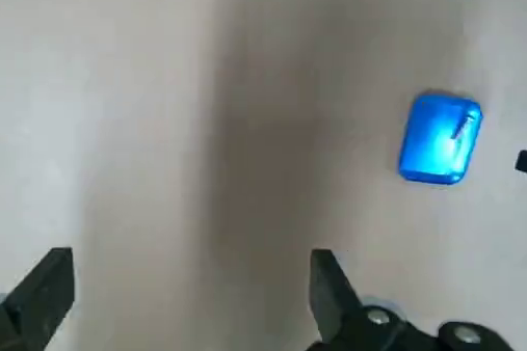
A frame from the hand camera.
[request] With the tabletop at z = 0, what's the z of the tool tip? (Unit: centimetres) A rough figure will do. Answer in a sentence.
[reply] To bring its tips level with the tabletop, the hand must descend 32 cm.
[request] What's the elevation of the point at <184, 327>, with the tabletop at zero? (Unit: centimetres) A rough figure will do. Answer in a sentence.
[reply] The point at <184, 327> is 0 cm above the tabletop.
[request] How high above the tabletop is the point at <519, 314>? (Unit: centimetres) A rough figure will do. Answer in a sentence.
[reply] The point at <519, 314> is 3 cm above the tabletop.
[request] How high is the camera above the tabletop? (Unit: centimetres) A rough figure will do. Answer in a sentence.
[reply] The camera is 47 cm above the tabletop.
